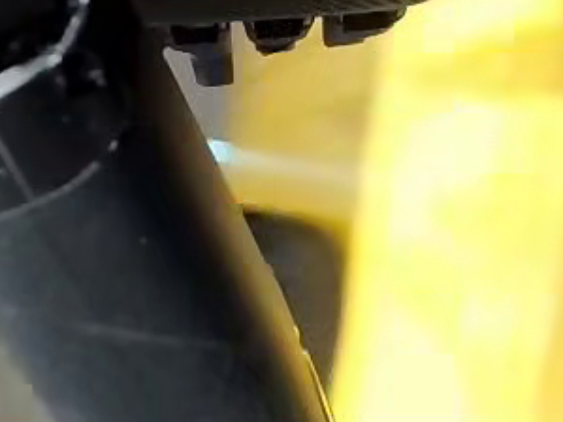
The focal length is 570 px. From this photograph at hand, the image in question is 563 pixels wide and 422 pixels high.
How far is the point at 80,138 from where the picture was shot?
62mm

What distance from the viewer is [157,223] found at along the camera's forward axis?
7.0 centimetres

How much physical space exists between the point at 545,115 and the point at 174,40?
197mm

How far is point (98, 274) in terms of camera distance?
7.0 centimetres

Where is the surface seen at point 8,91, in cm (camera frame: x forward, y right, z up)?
(5.7, -2.9, 1.3)

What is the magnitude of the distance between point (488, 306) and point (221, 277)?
0.641 feet

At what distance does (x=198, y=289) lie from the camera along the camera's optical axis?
7.7 cm

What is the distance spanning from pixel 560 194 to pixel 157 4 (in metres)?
0.214

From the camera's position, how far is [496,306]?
0.812 feet

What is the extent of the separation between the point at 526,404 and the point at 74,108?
9.07 inches

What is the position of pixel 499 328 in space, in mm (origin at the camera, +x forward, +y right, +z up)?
(246, 86, -46)

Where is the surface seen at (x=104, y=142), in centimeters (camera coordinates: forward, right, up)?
(6.3, -2.0, 0.8)

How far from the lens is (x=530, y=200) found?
0.244 meters

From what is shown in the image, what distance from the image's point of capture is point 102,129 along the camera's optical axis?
0.063 metres

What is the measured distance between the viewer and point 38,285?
6.9 cm

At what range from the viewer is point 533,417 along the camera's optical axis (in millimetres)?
239
